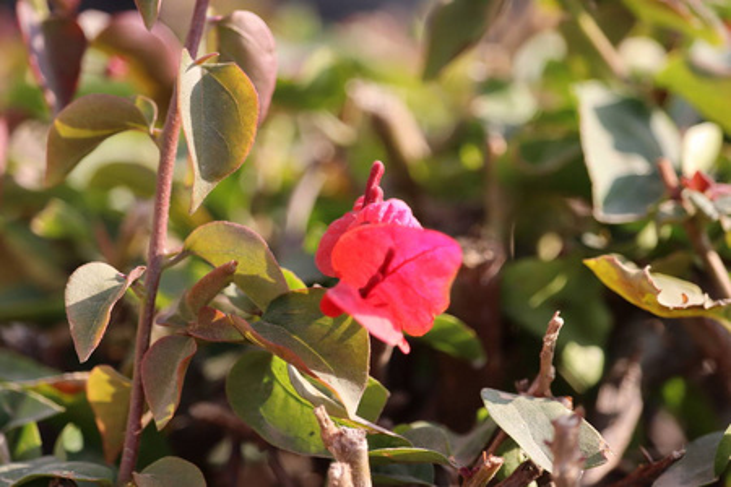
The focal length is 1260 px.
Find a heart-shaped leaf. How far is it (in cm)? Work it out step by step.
Location: (215, 120)
Edges: (194, 210), (216, 65)
Span in pixels = √((216 - 194)² + (210 - 65)²) = 147 px
True span ≈ 3.3 cm
Distance = focal length · true span / span in pixels = 1260 · 3.3 / 147 = 28.3 cm
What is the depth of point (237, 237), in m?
0.291
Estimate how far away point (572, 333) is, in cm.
36.9
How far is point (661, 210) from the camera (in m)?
0.347
